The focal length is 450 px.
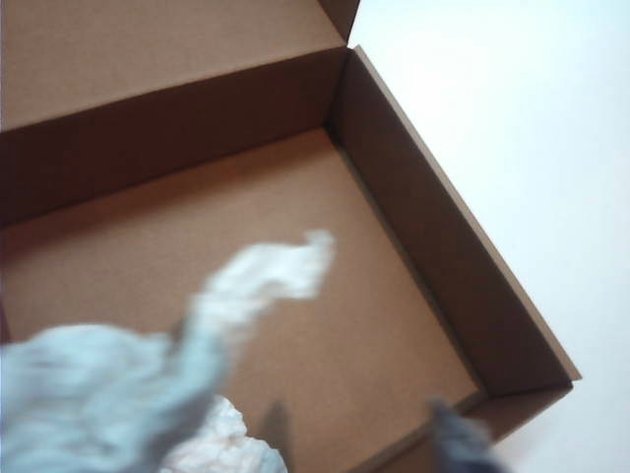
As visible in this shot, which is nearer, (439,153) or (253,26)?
(253,26)

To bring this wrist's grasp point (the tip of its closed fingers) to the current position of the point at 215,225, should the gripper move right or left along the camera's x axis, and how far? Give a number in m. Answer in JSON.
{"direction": "left", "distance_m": 0.048}

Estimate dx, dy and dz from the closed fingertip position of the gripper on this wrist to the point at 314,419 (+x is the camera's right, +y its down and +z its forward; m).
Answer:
(0.005, 0.047, 0.114)

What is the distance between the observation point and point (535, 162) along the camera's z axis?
297mm

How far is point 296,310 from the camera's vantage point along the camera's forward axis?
0.23 metres

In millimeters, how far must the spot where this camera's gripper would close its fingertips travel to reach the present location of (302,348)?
126

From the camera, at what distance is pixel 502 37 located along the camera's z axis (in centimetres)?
33.7

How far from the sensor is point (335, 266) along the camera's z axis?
24.0 centimetres

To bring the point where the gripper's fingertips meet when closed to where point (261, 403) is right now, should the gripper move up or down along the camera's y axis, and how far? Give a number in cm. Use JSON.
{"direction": "down", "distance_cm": 3.9}

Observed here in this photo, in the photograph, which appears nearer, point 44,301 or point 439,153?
point 44,301

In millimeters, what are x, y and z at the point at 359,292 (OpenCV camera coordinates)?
(19, 29, 237)

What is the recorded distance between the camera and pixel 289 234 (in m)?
0.24

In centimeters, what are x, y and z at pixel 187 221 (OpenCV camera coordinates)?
(-7.2, -0.9, 23.5)

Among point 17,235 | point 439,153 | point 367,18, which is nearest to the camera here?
point 17,235

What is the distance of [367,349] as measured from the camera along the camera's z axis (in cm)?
22.6

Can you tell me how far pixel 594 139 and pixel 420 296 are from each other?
184 mm

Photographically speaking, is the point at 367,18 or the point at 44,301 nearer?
the point at 44,301

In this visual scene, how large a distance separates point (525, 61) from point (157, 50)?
0.863 feet

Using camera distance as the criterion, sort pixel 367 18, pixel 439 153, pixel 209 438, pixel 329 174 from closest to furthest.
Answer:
pixel 209 438 < pixel 329 174 < pixel 439 153 < pixel 367 18

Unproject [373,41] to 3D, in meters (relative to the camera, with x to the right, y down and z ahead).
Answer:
(0.035, -0.136, 0.312)

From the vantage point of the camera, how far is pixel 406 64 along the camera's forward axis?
31.0 cm

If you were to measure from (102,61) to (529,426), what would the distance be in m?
0.27

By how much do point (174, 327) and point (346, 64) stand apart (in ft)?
0.52

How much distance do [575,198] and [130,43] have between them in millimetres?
272

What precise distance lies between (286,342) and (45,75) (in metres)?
0.16

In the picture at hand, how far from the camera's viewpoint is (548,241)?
27.4cm

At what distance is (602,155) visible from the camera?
0.31 metres
